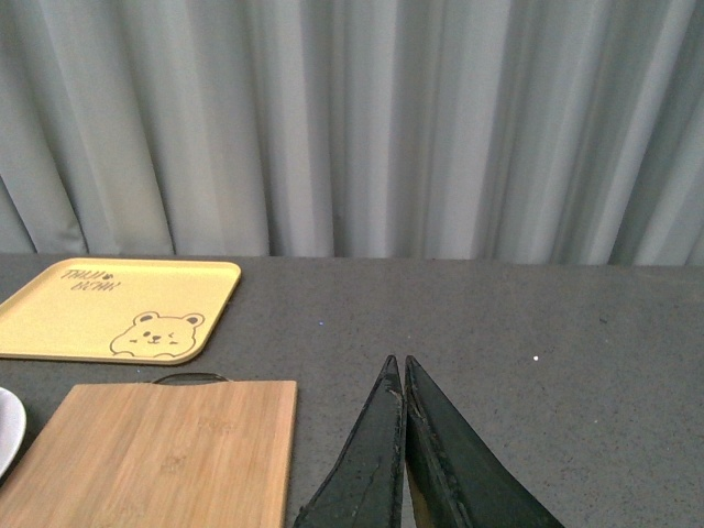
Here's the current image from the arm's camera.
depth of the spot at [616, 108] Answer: 63.2 centimetres
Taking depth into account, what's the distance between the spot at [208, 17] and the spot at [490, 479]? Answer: 64.1 centimetres
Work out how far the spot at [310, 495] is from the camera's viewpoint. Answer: 37.2 centimetres
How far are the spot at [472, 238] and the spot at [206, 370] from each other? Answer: 45.7 centimetres
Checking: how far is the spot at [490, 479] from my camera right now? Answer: 6.4 centimetres
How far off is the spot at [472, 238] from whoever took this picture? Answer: 72.2 centimetres
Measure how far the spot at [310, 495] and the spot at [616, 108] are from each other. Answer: 65.3 centimetres
